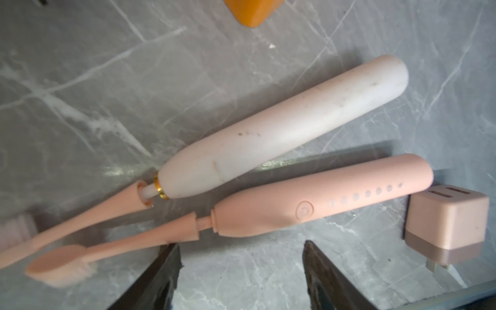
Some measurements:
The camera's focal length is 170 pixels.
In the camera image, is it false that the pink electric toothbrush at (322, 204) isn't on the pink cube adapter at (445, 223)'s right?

no

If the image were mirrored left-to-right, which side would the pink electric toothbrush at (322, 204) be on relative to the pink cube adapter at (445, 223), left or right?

right

